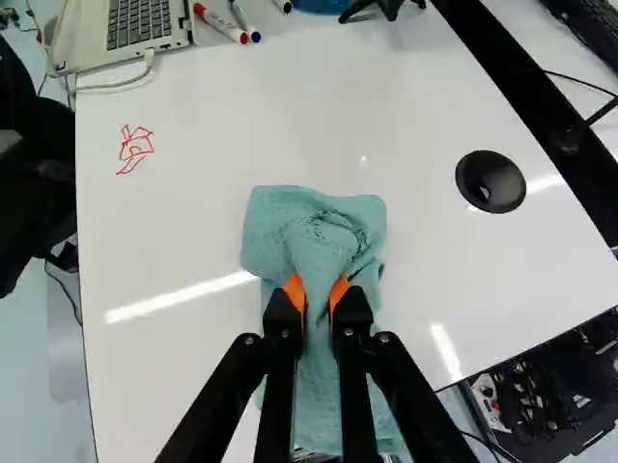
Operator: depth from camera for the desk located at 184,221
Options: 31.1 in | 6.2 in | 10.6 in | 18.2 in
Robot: 10.6 in
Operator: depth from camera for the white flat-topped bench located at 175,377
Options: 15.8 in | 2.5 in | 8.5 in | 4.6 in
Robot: 8.5 in
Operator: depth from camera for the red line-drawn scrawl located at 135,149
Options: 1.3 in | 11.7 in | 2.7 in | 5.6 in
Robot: 11.7 in
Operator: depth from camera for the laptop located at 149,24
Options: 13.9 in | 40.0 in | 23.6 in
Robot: 13.9 in
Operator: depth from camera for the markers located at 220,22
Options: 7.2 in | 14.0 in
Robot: 14.0 in
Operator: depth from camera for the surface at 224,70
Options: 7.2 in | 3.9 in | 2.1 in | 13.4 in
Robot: 13.4 in
